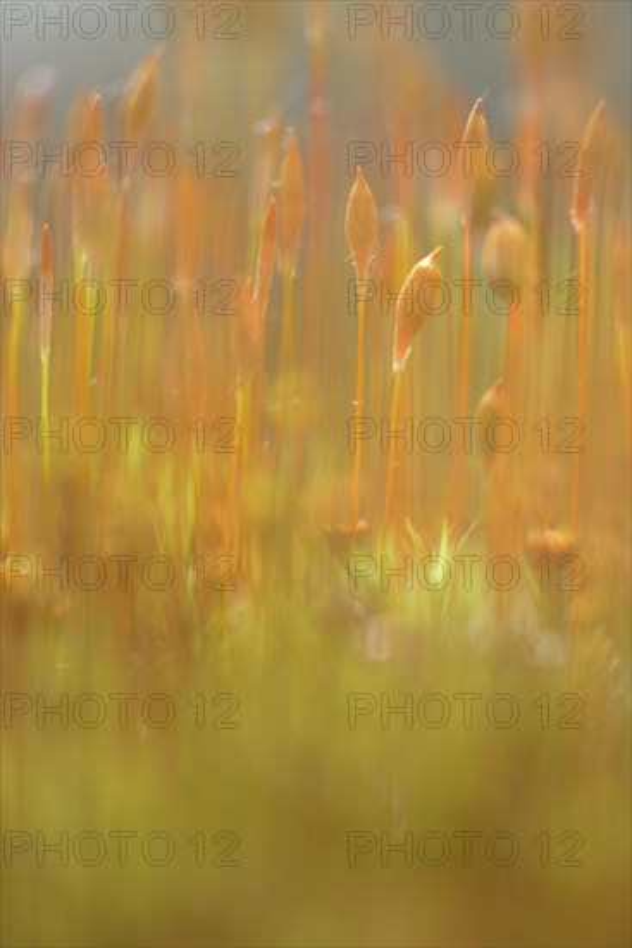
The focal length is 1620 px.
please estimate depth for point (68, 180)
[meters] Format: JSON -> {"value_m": 0.088}
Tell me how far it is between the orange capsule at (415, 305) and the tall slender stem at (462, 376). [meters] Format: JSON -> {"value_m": 0.005}
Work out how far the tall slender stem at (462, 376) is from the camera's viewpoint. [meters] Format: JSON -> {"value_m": 0.088}
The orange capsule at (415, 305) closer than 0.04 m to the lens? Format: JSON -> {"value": false}
